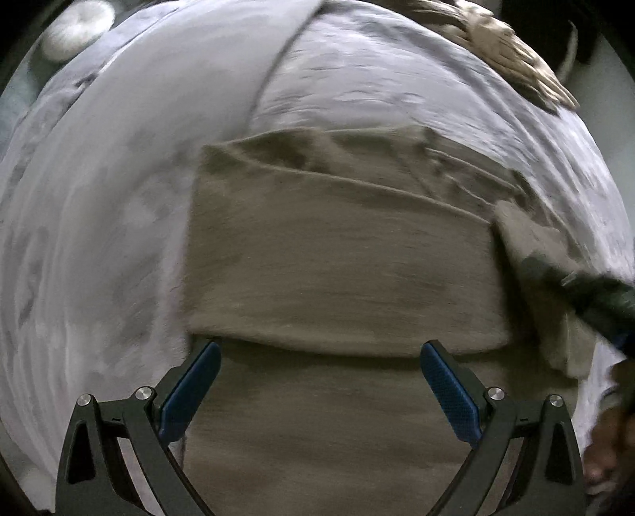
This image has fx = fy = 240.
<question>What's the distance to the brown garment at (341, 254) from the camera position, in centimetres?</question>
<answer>16.5 cm</answer>
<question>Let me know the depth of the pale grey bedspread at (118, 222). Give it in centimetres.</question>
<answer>16.1 cm</answer>
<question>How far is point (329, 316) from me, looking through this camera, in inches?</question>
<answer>6.0 in</answer>
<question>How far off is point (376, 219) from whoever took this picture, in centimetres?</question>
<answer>17.2 cm</answer>
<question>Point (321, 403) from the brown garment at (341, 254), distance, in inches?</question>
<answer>4.0 in</answer>
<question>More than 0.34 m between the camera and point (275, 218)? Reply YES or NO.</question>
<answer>NO</answer>
